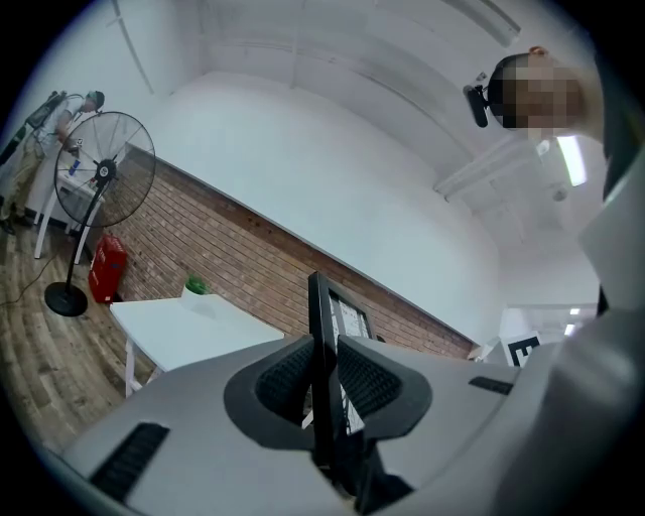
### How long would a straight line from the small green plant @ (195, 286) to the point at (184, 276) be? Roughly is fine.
609 mm

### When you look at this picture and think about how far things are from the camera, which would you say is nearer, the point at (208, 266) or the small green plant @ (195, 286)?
the small green plant @ (195, 286)

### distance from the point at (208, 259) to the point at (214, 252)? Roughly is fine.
73 mm

